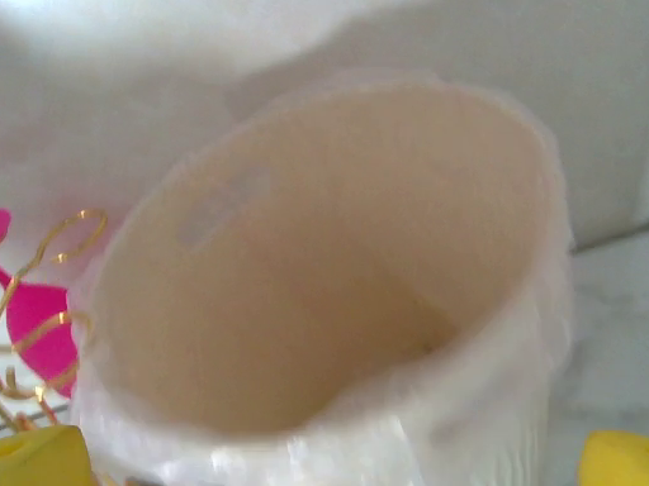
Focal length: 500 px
- depth at the surface at 86,233: 0.48 metres
- nearer the camera, the surface at 256,460 or the surface at 240,281: The surface at 256,460
- far object the surface at 467,227 vs the surface at 486,85: The surface at 486,85
- the surface at 43,177 depth: 0.43 metres
